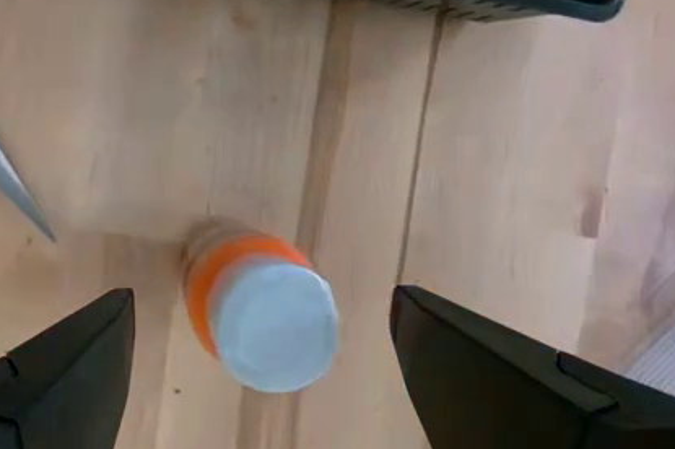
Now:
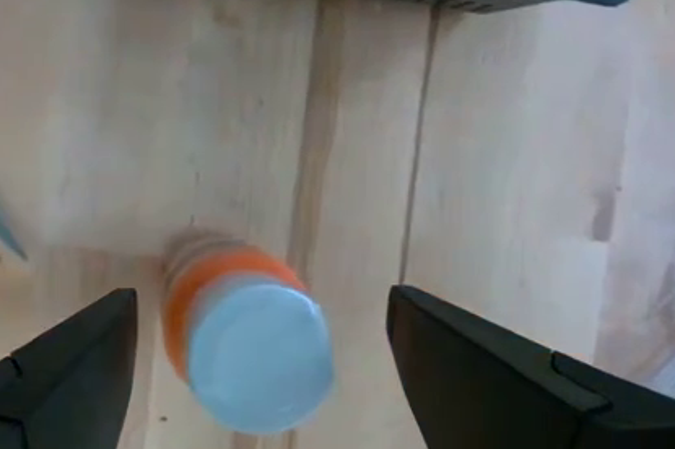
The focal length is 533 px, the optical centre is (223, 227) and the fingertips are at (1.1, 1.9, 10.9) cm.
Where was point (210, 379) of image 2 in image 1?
[233, 343]
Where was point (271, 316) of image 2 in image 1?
[285, 293]
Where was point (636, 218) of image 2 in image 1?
[622, 217]
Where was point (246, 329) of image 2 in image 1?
[265, 301]
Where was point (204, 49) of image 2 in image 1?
[222, 49]
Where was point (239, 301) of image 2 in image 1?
[257, 280]
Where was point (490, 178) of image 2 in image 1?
[486, 175]
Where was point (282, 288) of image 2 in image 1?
[294, 267]
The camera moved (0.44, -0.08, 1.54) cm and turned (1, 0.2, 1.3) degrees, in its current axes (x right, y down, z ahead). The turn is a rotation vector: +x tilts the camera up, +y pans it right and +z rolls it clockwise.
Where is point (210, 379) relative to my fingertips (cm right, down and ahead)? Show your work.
Same point in image 1: (233, 343)
Lens distortion: small
Corrected for the turn = (233, 343) rotated by (-1, -0.2, -1.3) degrees = (234, 353)
Shift in y = 353 - 379 = -26 px
Pixels from centre = 353 - 227 = 126 px
Depth = (focal length * move down - pixels from centre * move ahead) / shift = (533 * (-0.08) - 126 * 1.54) / (-26) = (-42.64 - 194.04) / (-26) = -236.68 / (-26) = 9.1 cm
Right of the camera = (x - centre x) * depth / focal length = (210 - 223) * 9.1 / 533 = -0.2 cm
Down from the camera = (y - centre y) * depth / focal length = (379 - 227) * 9.1 / 533 = 2.6 cm
From the fingertips = (right, down, depth) - fingertips = (-0.2, 2.6, 9.1) - (1.1, 1.9, 10.9) = (-1.3, 0.7, -1.8) cm
Would the fingertips close on that exact spot? yes
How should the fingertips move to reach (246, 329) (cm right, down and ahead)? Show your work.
Same point in image 1: (265, 301)
Lens distortion: small
Corrected for the turn = (265, 301) rotated by (-1, -0.2, -1.3) degrees = (265, 310)
Shift in x = 265 - 246 = 19 px
Pixels from centre = 265 - 223 = 42 px
Depth = (focal length * move right - pixels from centre * move ahead) / shift = (533 * 0.44 - 42 * 1.54) / 19 = (234.52 - 64.68) / 19 = 169.84 / 19 = 8.9 cm
Right of the camera = (x - centre x) * depth / focal length = (246 - 223) * 8.9 / 533 = 0.4 cm
Down from the camera = (y - centre y) * depth / focal length = (329 - 227) * 8.9 / 533 = 1.7 cm
From the fingertips = (right, down, depth) - fingertips = (0.4, 1.7, 8.9) - (1.1, 1.9, 10.9) = (-0.7, -0.2, -2.0) cm
Would the fingertips close on that exact spot? yes
